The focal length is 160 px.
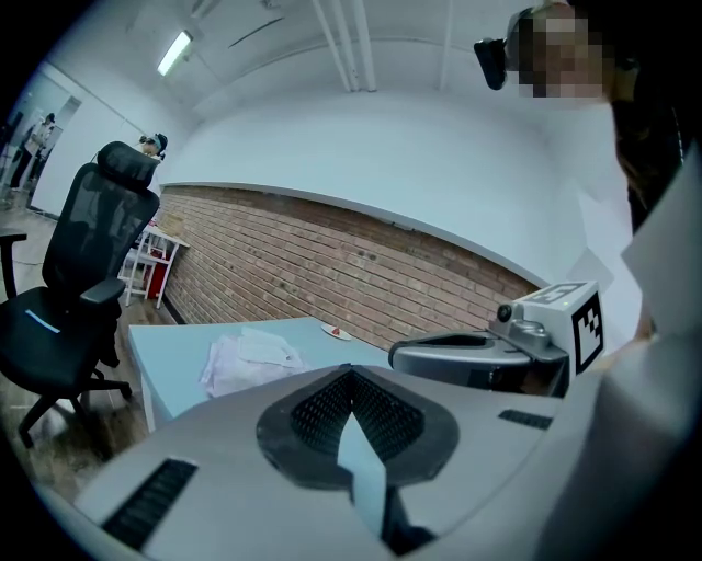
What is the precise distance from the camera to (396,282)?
2.878ft

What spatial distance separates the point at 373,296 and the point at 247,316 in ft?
2.85

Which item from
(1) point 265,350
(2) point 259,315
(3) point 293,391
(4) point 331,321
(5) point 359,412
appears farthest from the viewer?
(2) point 259,315

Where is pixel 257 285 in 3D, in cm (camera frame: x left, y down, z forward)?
(64.3, 2.9, 104.6)

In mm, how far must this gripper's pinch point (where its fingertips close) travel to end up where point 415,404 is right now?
57

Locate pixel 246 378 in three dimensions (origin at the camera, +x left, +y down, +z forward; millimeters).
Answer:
(134, 124, 173)

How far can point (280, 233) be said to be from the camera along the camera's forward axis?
1.07m

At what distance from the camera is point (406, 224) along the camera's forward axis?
0.84 meters

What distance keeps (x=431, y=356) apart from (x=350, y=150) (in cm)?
122.8

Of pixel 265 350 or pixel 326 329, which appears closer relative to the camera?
pixel 265 350

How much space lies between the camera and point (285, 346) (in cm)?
28.6

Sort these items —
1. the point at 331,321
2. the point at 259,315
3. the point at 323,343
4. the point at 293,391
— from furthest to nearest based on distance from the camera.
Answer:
the point at 259,315
the point at 331,321
the point at 323,343
the point at 293,391

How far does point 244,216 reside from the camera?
1183mm

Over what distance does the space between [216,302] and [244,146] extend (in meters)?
1.55

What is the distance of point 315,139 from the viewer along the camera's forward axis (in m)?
1.01

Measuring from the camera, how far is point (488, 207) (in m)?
0.71

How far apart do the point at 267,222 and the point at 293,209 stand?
0.23 m

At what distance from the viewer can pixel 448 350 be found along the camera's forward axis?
4.25 inches

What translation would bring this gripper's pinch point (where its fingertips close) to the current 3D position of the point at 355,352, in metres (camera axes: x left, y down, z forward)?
(-0.011, 0.233, 0.526)

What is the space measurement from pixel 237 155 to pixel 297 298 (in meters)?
1.60

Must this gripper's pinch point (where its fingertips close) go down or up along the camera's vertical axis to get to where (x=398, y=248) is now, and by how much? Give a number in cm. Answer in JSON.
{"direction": "up", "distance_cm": 24.0}

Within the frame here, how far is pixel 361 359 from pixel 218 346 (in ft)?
1.57

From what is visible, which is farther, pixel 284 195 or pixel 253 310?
pixel 284 195

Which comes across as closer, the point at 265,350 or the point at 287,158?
the point at 265,350

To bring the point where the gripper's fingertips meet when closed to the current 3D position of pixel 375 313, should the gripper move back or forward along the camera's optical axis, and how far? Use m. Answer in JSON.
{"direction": "forward", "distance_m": 0.763}

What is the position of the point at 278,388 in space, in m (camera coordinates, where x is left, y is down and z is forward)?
(0.038, 0.056, 0.073)

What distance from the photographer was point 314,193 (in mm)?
922
